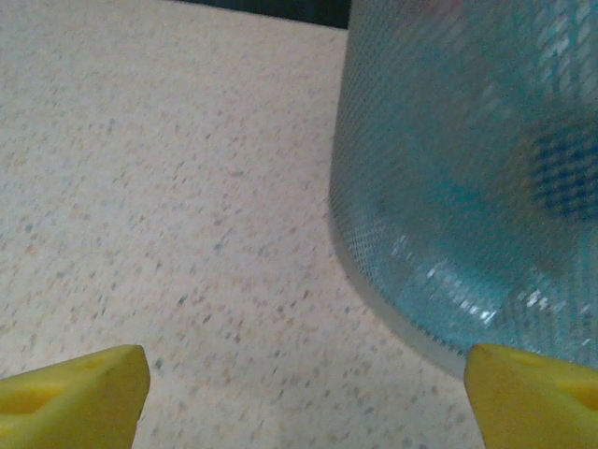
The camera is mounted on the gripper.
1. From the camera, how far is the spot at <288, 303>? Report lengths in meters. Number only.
0.181
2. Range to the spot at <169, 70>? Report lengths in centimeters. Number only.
32.5
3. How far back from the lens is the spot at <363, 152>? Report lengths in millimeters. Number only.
161
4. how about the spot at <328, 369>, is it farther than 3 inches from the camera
Yes.
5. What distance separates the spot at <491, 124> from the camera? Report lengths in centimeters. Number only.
10.1
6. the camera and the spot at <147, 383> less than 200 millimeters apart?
Yes.
